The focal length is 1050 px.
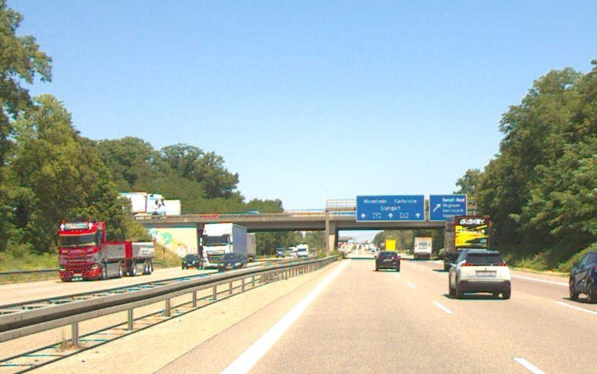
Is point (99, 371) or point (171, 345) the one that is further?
point (171, 345)

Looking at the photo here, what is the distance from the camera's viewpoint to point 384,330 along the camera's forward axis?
67.7 feet

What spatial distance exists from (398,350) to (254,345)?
2.40 metres

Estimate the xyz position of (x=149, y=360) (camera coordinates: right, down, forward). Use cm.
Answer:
(-210, 234, 1497)

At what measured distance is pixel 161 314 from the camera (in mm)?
26125

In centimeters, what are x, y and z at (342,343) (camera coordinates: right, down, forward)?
(73, 250, 1748)

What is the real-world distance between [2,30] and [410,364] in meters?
73.6

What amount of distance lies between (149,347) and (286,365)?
363 centimetres

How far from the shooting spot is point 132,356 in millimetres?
15618

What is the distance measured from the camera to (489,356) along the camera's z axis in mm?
15410

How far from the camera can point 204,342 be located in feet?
58.6

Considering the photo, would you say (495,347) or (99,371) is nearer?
(99,371)

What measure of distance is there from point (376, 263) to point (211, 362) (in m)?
58.9

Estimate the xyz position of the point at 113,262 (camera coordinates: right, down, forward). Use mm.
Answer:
(-11945, 4686, 69199)

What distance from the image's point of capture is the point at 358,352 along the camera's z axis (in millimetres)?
16067

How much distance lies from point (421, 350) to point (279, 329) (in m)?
4.96

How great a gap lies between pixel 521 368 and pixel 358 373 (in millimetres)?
2294

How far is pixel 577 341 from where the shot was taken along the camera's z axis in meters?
18.3

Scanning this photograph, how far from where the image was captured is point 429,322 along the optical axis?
22.6 meters

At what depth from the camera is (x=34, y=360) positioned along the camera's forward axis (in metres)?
15.4
